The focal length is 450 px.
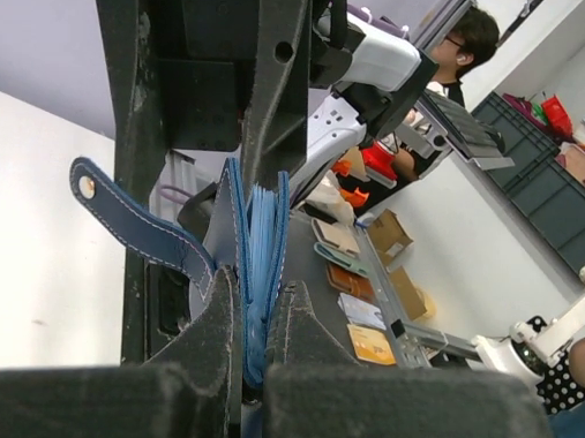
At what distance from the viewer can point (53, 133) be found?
679mm

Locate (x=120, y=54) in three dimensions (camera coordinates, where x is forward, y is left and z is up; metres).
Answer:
(0.198, 0.075, 0.072)

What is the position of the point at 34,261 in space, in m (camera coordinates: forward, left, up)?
(0.501, 0.290, -0.047)

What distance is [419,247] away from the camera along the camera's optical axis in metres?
2.891

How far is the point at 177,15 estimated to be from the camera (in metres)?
0.221

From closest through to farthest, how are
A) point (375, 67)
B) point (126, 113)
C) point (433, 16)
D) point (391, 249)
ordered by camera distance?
1. point (126, 113)
2. point (375, 67)
3. point (433, 16)
4. point (391, 249)

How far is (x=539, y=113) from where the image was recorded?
8.321 ft

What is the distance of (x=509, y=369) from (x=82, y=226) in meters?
0.902

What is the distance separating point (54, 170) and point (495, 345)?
3.148ft

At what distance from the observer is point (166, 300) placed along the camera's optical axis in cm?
57.7

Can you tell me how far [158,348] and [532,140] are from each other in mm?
2471

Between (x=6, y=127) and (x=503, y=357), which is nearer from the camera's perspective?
(x=6, y=127)

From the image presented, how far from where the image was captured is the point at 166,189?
76.0 centimetres

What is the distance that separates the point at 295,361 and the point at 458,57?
70.09 inches

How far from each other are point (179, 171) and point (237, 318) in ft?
2.460

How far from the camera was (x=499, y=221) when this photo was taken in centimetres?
252.6

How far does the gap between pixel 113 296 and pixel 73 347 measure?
0.088m

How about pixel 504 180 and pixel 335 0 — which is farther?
pixel 504 180

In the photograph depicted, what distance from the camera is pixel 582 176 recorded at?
7.213ft

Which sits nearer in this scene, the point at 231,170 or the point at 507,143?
the point at 231,170

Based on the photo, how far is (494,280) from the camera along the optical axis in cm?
244.4

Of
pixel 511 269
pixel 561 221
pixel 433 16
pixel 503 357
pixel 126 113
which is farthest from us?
pixel 511 269

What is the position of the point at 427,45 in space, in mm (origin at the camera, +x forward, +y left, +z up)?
(804, -239, 307)
